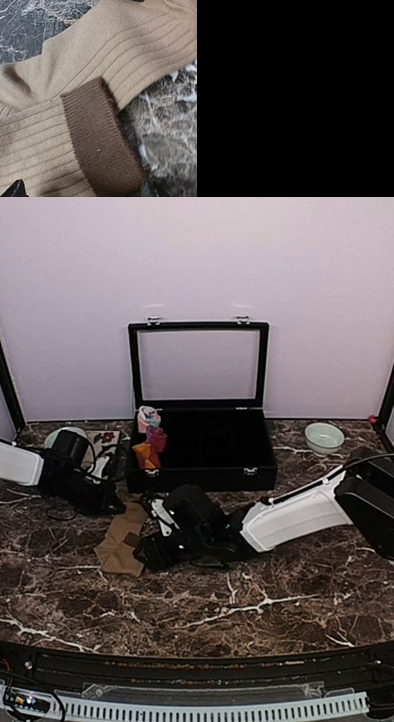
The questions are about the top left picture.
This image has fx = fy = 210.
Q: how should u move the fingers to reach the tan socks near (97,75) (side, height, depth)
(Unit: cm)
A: 0.6 cm right, 4.1 cm up, 5.0 cm forward
